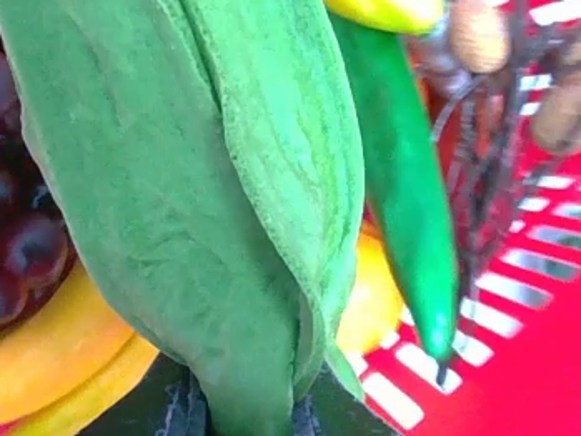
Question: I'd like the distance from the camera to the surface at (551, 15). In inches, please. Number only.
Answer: 10.2

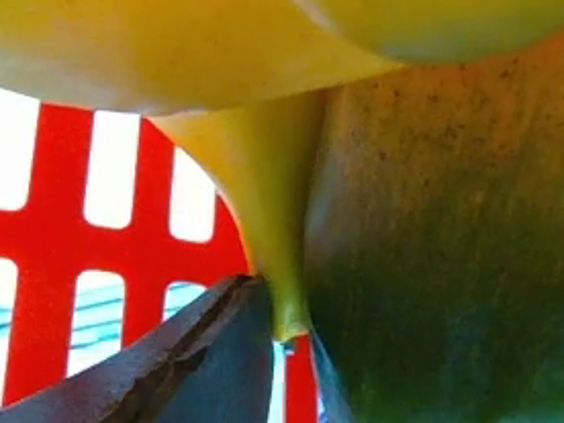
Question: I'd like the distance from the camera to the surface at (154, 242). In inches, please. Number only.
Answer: 6.1

